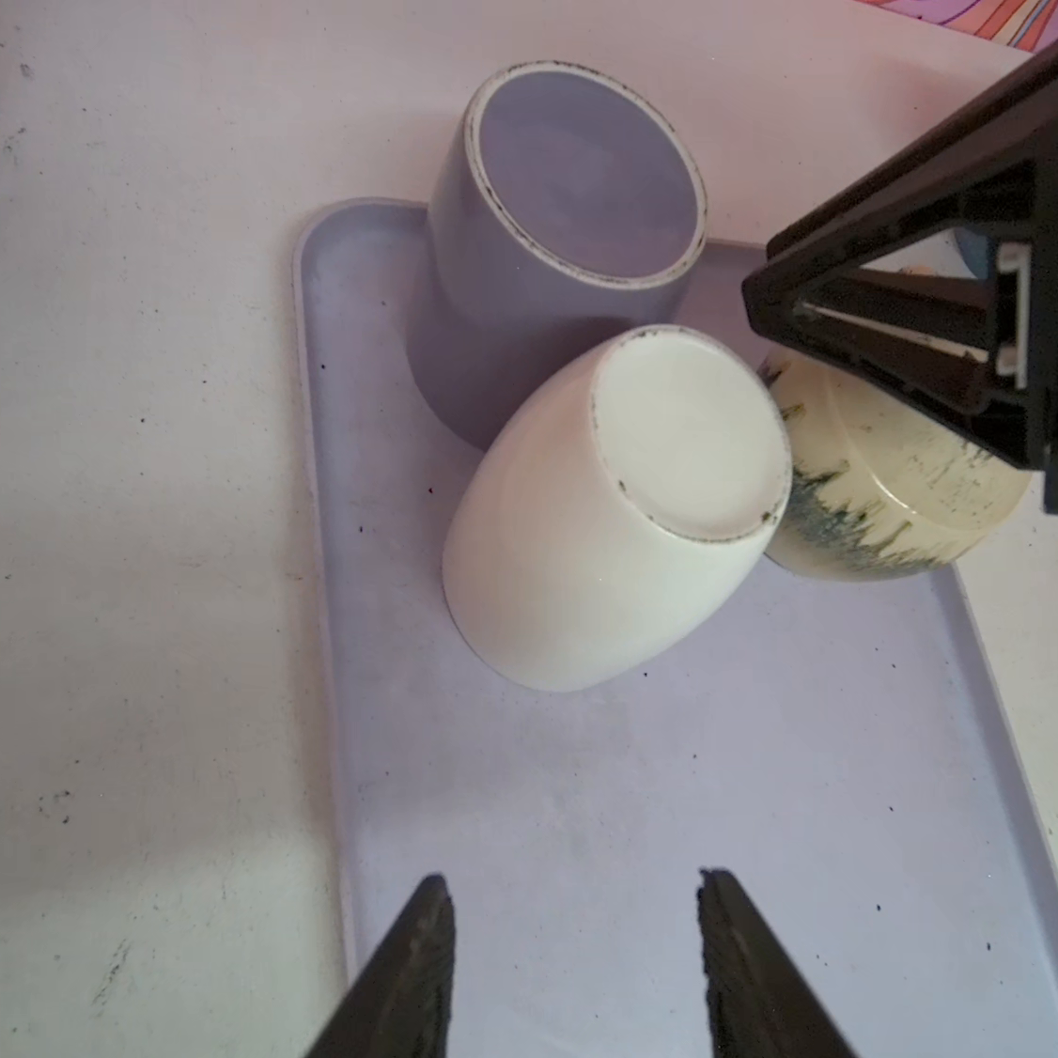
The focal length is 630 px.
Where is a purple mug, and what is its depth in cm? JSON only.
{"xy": [563, 244], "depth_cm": 16.8}
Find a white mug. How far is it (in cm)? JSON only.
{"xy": [618, 514], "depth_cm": 13.5}
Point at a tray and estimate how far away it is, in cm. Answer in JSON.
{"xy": [801, 754], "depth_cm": 24.6}
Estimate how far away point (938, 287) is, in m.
0.162
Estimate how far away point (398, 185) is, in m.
0.262
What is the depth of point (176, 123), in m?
0.236
